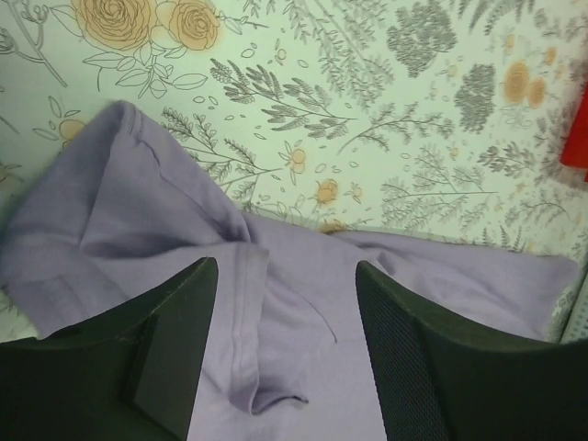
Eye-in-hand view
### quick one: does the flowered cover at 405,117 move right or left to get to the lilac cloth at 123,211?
left

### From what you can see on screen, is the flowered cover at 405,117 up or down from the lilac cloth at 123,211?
up

